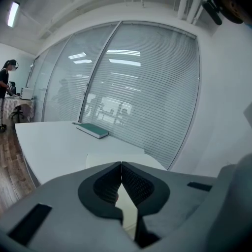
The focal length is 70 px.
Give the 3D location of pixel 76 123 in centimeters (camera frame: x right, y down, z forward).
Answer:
(-48.5, -2.1, 63.5)

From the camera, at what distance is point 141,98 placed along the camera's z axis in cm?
61.2

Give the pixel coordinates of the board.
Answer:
(111,160)

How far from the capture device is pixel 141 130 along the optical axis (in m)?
0.636

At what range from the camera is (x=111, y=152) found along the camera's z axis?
416 mm

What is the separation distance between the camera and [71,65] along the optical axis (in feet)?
2.331

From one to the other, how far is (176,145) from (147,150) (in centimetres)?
26.8

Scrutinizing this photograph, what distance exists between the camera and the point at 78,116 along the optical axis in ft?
2.375

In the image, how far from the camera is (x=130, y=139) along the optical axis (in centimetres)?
66.1

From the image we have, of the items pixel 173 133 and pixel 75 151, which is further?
pixel 173 133

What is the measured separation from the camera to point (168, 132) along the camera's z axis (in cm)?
59.3

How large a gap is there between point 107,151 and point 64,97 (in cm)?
95.9

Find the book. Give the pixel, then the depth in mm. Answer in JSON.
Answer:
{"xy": [92, 129], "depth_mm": 577}

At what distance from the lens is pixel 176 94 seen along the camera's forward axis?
1.807 ft

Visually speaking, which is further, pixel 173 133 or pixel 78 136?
pixel 173 133

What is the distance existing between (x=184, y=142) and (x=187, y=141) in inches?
1.05

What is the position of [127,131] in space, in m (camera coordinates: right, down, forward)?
(0.016, 0.051, 0.660)

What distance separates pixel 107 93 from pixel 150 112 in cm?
43.7

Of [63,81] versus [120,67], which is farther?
[63,81]
